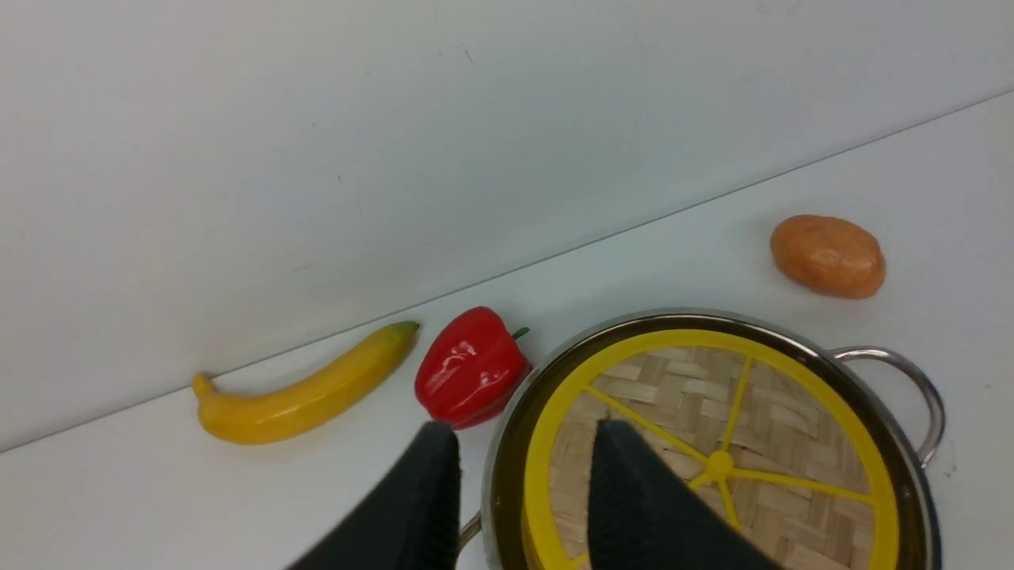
- Width of the potato greater than 1.1 inches? Reply YES or NO.
- YES
- For my depth test, please say which of the red pepper and the lid is the farther object.
- the red pepper
- Compute the depth of the potato in camera coordinates. Write numbers in words.
- twenty-three inches
- From this vantage point, how far off is the pot? Write numbers in words.
- eighteen inches
